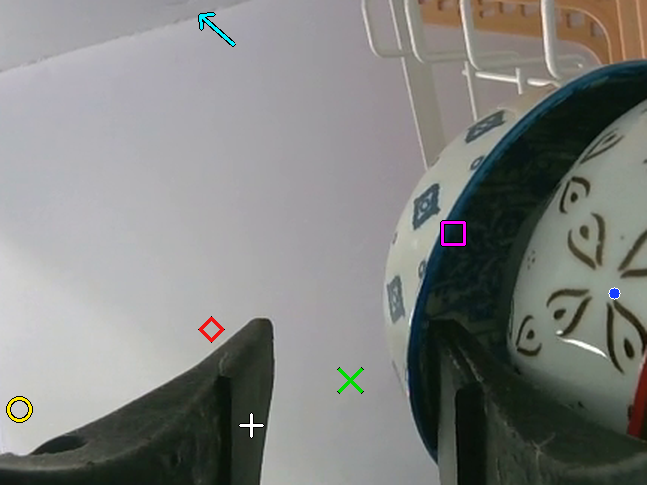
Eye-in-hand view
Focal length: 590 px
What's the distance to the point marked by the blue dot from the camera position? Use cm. Maybe 8.5 centimeters.
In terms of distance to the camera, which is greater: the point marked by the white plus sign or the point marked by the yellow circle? The farther one is the point marked by the yellow circle.
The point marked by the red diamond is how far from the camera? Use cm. About 71.9 centimeters from the camera.
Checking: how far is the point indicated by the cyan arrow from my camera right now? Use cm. 73.0 centimeters or so.
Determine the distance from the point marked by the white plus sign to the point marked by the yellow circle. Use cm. approx 86.2 centimeters
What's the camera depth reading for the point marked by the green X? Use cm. Estimated at 64.1 centimeters.
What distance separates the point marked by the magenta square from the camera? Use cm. Its depth is about 13.0 centimeters.
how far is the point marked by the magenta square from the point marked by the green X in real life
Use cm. They're about 53.4 centimeters apart.
